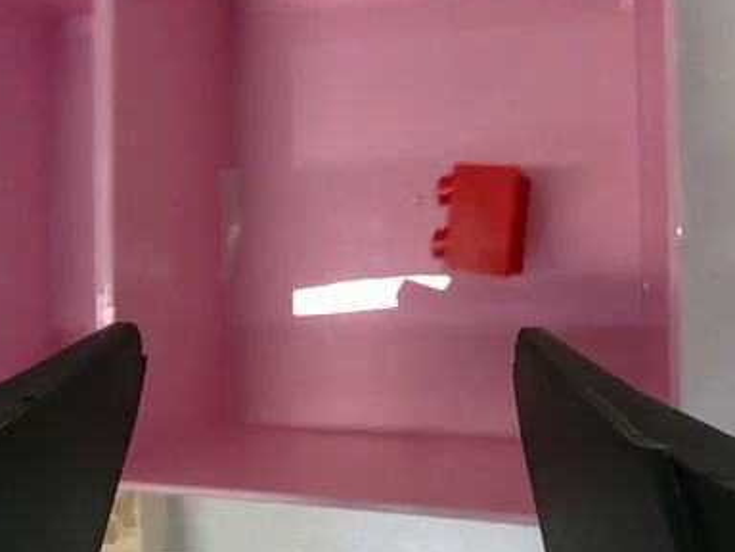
lateral correction for the small red studded brick at 485,219:
right
the small red studded brick at 485,219 forward separation from the gripper tips along the tool axis:
6 cm
